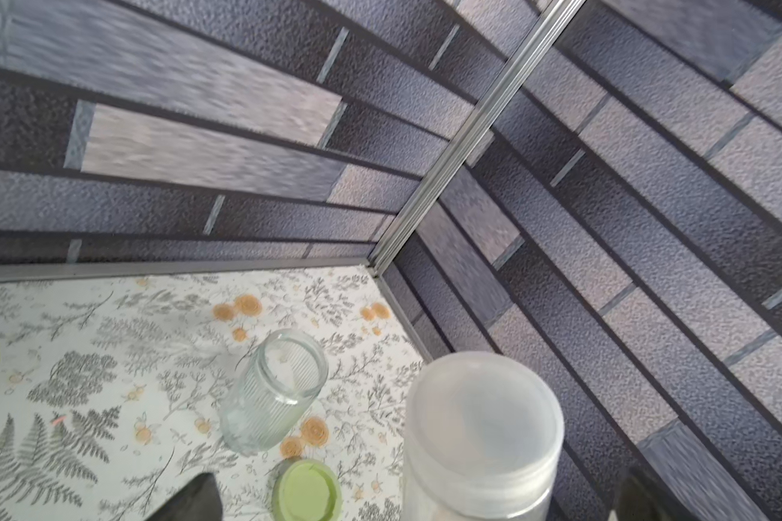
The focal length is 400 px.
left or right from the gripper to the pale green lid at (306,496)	left
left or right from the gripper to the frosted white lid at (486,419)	right
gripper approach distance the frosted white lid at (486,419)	36 millimeters
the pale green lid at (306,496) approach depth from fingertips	237 millimeters
